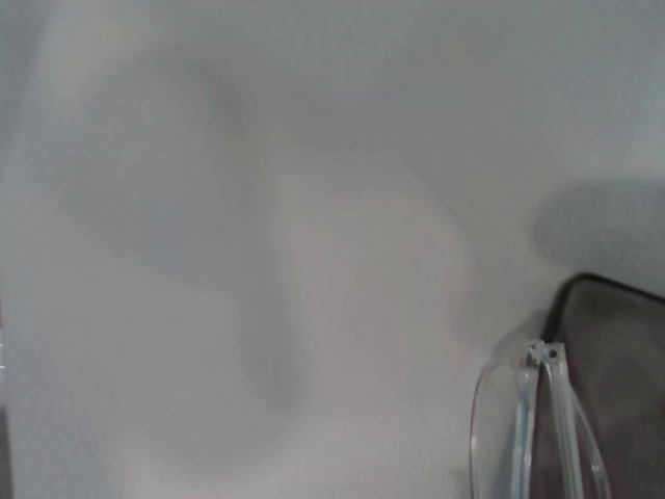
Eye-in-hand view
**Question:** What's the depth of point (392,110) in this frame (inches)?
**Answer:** 10.9 inches

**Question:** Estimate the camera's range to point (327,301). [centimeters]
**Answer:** 26.2 centimeters

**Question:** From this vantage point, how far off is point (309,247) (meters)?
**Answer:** 0.267 meters

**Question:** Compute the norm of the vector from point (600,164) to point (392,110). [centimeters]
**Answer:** 9.1 centimeters

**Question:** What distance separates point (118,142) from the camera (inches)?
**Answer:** 11.0 inches

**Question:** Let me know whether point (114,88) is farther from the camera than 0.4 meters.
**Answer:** No

